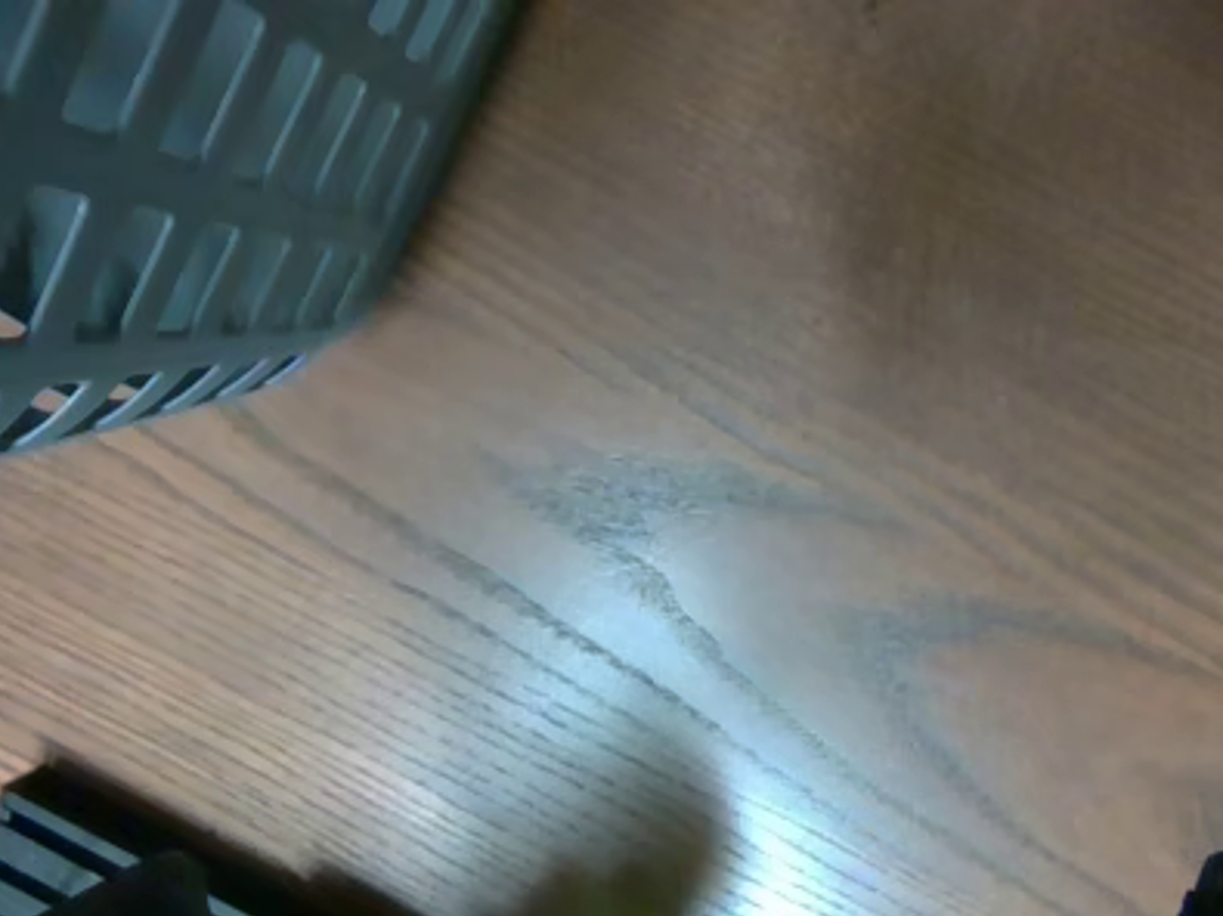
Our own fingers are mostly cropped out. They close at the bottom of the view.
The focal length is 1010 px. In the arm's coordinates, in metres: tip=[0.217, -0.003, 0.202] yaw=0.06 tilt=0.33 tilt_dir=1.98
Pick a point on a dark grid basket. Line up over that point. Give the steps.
Dark grid basket: at (54, 205)
Spot straight below the gripper: (763, 563)
Error right in the image ≈ -0.104 m
Error up in the image ≈ 0.078 m
Image right, in the arm's axes = (cos(yaw), sin(yaw)) = (cos(0.06), sin(0.06)) = (0.998, 0.060)
Image up, in the arm's axes = (-sin(yaw), cos(yaw)) = (-0.060, 0.998)
Move = error right × image right + error up × image up = -0.104 × (0.998, 0.060) + 0.078 × (-0.060, 0.998) = (-0.108, 0.072) m
Goal = tip + move = (0.217, -0.003) + (-0.108, 0.072) = (0.109, 0.069) m
Length of the move = √((-0.108)² + 0.072²) = 0.130 m
Lined up already (within 0.02 m)? 0.130 ≥ 0.02, so no
